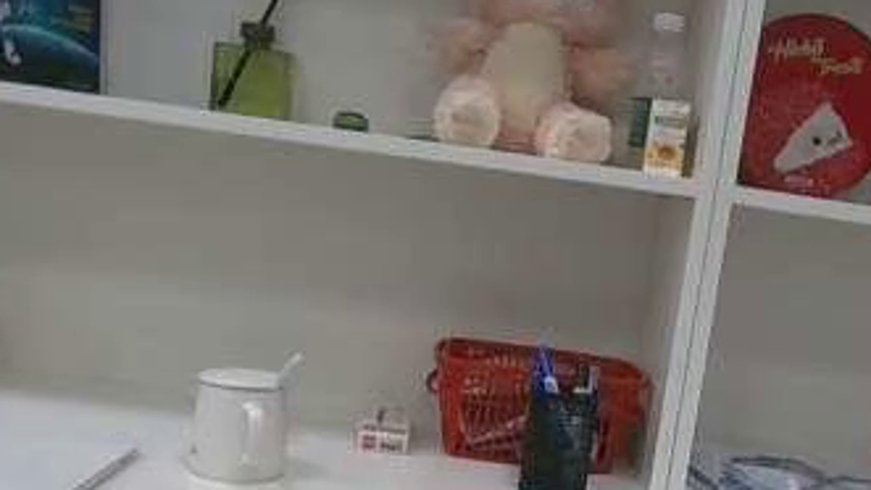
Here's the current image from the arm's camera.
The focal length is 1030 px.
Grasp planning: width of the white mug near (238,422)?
About 9.0 cm
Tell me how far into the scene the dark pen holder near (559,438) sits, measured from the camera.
About 107.8 cm
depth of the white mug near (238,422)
About 96.6 cm
